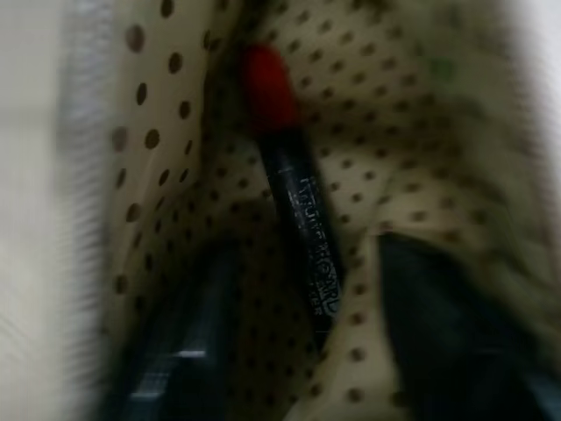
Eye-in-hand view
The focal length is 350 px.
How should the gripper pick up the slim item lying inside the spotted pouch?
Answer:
Grip it gently around the middle of its barrel and lift it straight out without snagging the cloth.
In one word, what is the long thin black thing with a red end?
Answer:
Marker
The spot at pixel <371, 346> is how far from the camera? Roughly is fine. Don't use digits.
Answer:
Three inches
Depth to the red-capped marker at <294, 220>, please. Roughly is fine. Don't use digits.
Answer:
Four inches
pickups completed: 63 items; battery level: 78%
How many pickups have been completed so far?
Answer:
So far, 63 items have been picked up.
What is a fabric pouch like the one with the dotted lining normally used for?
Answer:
It is normally used for storing and carrying small items.
